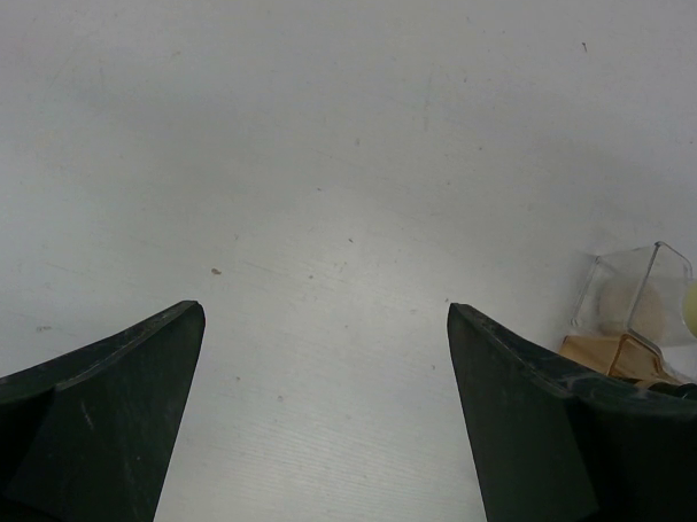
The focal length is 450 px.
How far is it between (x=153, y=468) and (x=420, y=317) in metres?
0.278

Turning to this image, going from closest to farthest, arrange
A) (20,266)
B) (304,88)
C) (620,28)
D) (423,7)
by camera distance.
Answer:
(20,266) → (304,88) → (423,7) → (620,28)

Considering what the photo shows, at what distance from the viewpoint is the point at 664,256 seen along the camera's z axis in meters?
0.358

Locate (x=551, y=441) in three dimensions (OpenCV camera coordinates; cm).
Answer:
(3.5, 3.1, 7.8)

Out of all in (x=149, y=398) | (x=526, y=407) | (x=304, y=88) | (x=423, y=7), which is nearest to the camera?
(x=526, y=407)

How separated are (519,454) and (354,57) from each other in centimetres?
35.5

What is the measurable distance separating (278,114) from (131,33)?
0.402 feet

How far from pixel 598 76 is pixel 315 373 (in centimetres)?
39.2

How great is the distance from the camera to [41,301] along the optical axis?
0.979ft

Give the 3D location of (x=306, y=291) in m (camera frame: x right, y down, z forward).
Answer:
(-0.033, 0.024, 0.346)

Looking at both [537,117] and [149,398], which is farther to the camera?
[537,117]

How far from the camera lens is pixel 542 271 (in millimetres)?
402

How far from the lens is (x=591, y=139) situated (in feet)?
1.414

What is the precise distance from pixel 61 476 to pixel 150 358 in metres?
0.037

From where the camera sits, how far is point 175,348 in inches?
4.94

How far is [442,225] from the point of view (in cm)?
38.2

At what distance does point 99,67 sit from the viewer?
0.324m

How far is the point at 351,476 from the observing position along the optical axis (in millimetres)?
340

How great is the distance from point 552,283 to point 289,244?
9.31 inches

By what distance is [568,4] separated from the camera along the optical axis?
17.38 inches

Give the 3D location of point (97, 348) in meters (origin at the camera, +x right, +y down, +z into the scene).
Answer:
(-0.057, 0.020, 0.100)

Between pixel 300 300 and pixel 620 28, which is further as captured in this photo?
pixel 620 28

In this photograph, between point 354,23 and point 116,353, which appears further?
point 354,23
